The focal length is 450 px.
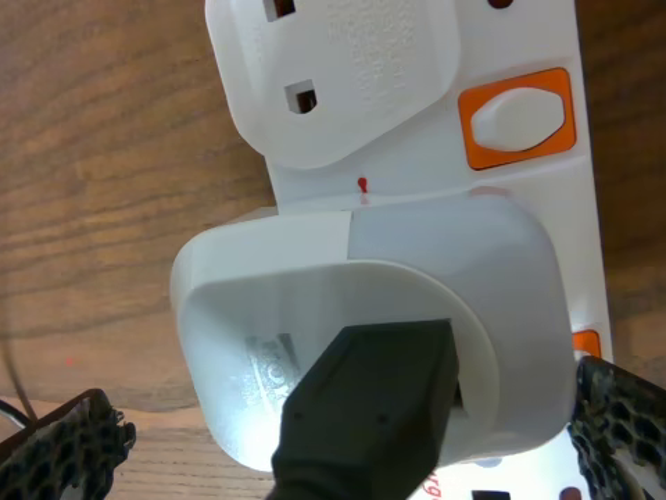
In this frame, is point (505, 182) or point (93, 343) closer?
point (505, 182)

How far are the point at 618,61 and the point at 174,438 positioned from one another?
0.183 m

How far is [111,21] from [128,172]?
4.5 centimetres

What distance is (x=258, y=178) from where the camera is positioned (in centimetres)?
13.2

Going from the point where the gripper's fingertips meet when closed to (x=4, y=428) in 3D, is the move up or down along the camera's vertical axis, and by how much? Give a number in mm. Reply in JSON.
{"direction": "down", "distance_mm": 48}

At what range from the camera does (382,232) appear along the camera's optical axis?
71 millimetres

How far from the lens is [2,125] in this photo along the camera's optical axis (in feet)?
0.501

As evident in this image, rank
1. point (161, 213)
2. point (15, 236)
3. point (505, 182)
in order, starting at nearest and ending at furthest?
1. point (505, 182)
2. point (161, 213)
3. point (15, 236)

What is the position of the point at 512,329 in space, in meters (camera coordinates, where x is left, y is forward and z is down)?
(-0.027, 0.067, 0.012)

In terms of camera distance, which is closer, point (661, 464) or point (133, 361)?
point (661, 464)

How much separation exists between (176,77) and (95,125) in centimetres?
3.5

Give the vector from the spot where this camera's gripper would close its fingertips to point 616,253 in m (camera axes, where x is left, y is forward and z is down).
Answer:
(-0.071, 0.015, -0.034)

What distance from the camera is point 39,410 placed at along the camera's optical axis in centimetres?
19.1

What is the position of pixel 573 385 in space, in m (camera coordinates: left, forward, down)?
(-0.037, 0.071, 0.021)

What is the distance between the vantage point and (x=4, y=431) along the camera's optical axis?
0.202m

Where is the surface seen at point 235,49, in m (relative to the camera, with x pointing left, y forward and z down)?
(0.021, 0.094, -0.042)

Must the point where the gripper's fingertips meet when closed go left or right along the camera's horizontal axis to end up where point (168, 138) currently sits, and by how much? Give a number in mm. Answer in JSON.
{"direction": "left", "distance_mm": 48}

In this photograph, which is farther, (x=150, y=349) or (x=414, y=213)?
(x=150, y=349)

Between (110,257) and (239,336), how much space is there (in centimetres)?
9.9

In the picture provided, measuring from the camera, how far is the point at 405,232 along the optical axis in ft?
0.231

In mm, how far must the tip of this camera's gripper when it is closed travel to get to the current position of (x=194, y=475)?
110

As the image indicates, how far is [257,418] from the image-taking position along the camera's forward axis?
0.276ft

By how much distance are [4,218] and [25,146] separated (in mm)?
32

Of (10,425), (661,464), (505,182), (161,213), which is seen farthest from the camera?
(10,425)

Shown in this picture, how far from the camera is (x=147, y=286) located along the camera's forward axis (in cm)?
15.5

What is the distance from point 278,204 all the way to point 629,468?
84 millimetres

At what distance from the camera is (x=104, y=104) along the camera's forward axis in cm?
13.9
